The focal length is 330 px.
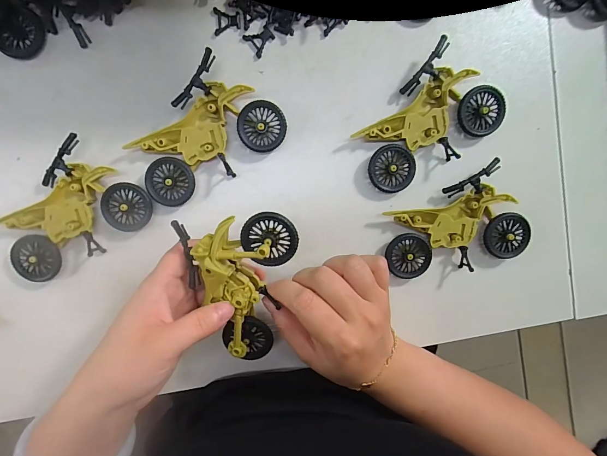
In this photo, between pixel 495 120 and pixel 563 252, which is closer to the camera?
pixel 495 120

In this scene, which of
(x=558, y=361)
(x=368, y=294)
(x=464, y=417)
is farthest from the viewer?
(x=558, y=361)

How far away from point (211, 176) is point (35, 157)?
0.139 metres

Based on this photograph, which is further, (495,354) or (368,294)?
(495,354)

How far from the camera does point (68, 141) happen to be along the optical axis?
0.243 m

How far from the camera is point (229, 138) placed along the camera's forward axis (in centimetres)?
26.3

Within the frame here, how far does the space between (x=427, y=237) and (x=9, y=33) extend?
361 mm

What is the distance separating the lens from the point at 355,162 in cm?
27.1

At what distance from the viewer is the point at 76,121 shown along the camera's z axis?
258 millimetres

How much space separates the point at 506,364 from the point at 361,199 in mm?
1228

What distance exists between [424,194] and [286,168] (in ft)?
0.393

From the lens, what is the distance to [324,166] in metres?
0.270

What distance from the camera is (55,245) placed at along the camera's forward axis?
0.844 ft

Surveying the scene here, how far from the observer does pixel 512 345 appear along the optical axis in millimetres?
1139

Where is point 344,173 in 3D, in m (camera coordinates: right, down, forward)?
(0.034, -0.046, 0.271)

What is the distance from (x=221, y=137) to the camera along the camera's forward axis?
0.254 meters

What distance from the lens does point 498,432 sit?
249 mm

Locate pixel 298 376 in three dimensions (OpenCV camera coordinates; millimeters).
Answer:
(-4, 127, 279)

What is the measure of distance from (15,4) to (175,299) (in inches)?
9.78

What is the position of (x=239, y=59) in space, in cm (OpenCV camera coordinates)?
(-5.1, -13.3, 25.8)

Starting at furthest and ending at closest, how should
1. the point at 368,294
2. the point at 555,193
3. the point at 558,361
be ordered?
the point at 558,361 > the point at 555,193 > the point at 368,294

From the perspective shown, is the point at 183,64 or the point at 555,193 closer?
the point at 183,64

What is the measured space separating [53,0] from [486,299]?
49.5cm
